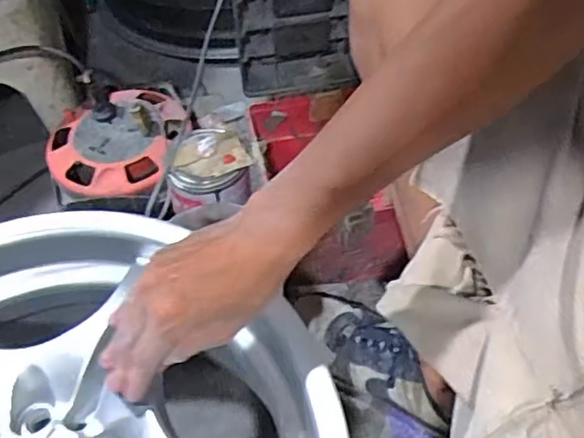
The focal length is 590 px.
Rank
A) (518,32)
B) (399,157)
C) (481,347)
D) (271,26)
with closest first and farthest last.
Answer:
(518,32) < (399,157) < (481,347) < (271,26)

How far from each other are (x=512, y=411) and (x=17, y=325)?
1.491 ft

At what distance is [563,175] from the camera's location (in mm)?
406

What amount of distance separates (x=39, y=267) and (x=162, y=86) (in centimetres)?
42.7

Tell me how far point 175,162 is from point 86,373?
0.303 metres

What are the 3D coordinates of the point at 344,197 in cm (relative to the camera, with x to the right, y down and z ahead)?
(3.2, -1.4, 37.4)

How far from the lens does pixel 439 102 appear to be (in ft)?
1.156

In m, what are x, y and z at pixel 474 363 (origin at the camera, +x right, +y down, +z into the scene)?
(0.128, 0.102, 0.424)

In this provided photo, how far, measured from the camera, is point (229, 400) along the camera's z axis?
650 millimetres

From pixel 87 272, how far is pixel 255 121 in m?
0.294

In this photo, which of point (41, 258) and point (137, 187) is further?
point (137, 187)

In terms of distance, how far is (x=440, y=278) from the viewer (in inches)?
20.11

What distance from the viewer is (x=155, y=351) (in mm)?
394

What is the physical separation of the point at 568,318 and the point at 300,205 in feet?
0.563

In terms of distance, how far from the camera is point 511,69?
346mm

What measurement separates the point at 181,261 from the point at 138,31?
75.7 centimetres

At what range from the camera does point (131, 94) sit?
822 millimetres

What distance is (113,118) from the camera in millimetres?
802

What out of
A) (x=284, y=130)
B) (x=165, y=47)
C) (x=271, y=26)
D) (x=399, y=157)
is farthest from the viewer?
(x=165, y=47)

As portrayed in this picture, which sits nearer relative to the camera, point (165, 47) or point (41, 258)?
point (41, 258)

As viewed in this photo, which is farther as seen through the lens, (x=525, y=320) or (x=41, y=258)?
(x=41, y=258)

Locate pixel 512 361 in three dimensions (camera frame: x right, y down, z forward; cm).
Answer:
(14.4, 9.3, 39.5)

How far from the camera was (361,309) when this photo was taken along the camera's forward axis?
69.2 cm
